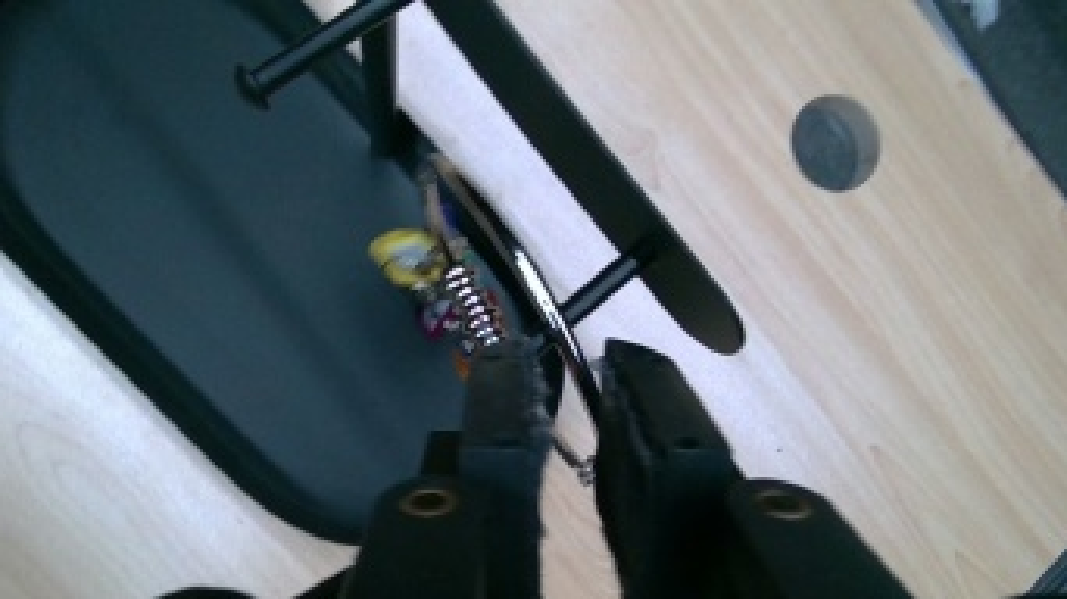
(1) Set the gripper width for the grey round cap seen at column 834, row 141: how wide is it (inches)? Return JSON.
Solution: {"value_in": 2.0}
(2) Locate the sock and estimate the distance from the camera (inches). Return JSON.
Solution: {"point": null, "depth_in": null}
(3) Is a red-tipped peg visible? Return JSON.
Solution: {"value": false}
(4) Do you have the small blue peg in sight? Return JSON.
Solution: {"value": false}
